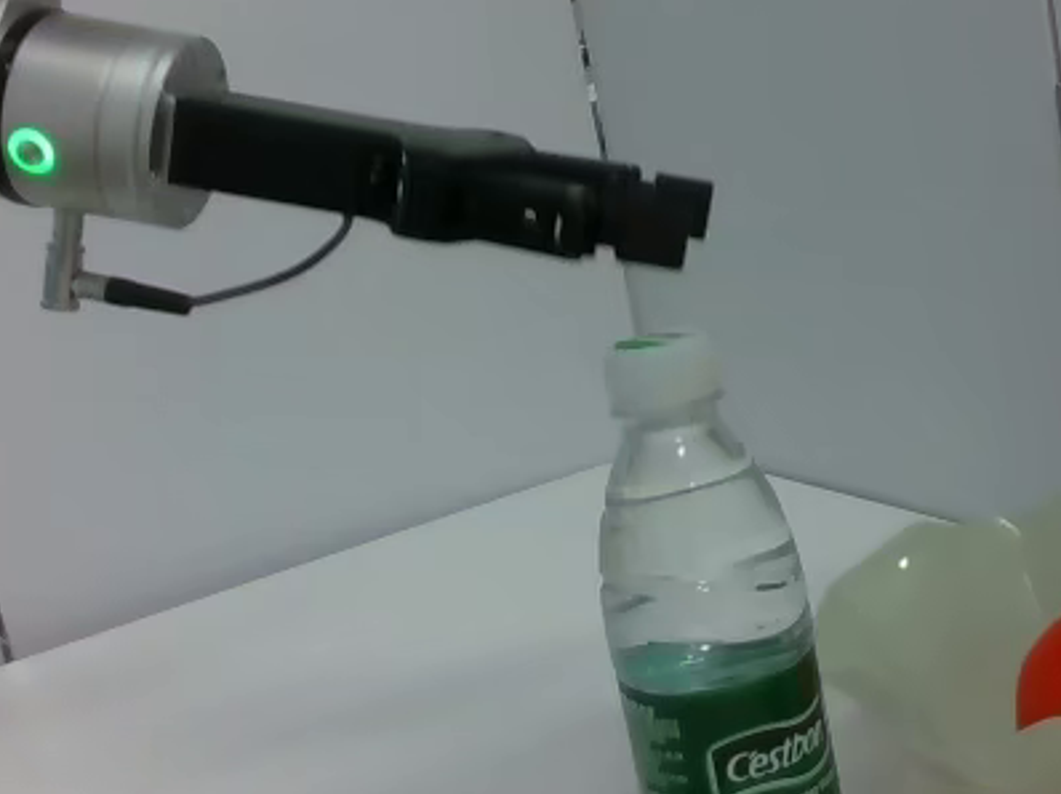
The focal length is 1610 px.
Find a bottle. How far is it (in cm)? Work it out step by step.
Location: (705, 595)
Edge pixels: (614, 658), (811, 624)
Apparent size = sqrt((811 - 614)^2 + (658 - 624)^2) = 200 px
Physical size: about 5.8 cm
Distance = focal length * physical size / apparent size = 1610 * 5.8 / 200 = 46.7 cm
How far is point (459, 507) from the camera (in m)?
1.002
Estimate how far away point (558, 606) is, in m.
0.802
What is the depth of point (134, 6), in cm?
88.5
